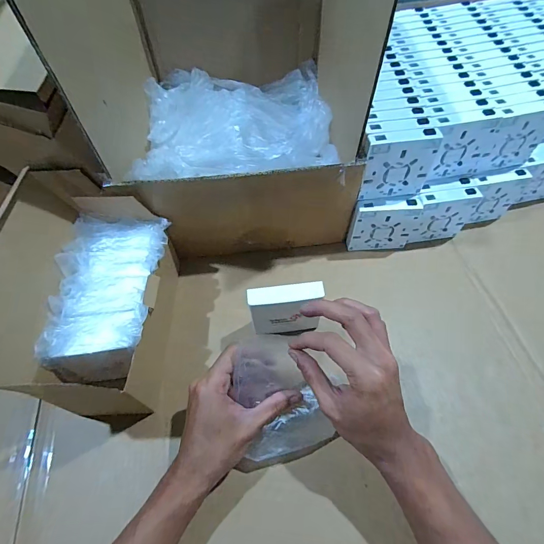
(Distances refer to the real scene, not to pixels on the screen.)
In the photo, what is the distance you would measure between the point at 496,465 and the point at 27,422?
1.696ft

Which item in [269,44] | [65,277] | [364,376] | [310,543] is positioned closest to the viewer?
[364,376]

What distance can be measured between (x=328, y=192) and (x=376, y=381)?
24.7 cm

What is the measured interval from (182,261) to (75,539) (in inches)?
12.78

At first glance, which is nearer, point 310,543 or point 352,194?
point 310,543

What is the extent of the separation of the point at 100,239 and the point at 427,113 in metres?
0.424

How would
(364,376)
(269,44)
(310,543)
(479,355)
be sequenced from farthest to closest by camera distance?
(269,44), (479,355), (310,543), (364,376)

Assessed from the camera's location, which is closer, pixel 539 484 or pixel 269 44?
pixel 539 484

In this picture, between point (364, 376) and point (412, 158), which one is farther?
point (412, 158)

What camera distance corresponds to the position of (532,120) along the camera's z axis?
425 mm

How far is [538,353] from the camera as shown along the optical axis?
0.425 meters

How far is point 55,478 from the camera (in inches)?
13.63

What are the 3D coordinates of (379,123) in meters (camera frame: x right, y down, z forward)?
(0.129, -0.178, 0.404)

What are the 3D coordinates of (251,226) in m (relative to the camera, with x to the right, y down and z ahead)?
(-0.029, -0.063, 0.471)

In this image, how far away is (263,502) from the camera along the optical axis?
341mm

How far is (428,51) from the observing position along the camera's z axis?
0.492 metres

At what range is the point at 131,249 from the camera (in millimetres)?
399

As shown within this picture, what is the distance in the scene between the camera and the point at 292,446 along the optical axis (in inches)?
13.89

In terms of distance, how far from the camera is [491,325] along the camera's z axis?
45.0cm

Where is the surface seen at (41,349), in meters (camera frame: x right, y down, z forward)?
(-0.225, 0.075, 0.328)

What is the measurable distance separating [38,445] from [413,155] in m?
0.542

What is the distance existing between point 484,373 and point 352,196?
0.904 feet

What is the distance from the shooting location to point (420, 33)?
1.686 feet
